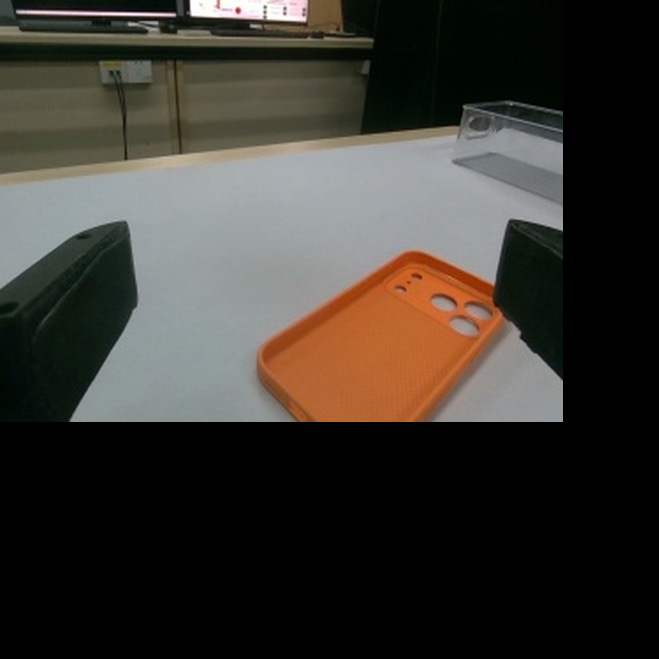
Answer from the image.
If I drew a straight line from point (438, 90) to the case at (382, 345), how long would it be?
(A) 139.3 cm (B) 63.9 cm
A
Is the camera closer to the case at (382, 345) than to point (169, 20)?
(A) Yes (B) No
A
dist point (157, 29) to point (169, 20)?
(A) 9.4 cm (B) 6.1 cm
A
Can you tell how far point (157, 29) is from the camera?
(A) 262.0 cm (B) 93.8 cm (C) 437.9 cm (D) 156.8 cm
D
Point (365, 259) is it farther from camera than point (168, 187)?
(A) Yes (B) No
B
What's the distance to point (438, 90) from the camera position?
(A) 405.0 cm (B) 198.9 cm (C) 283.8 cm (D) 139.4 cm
D
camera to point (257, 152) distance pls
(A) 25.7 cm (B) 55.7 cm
B
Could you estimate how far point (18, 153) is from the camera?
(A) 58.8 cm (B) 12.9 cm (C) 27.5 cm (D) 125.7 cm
D
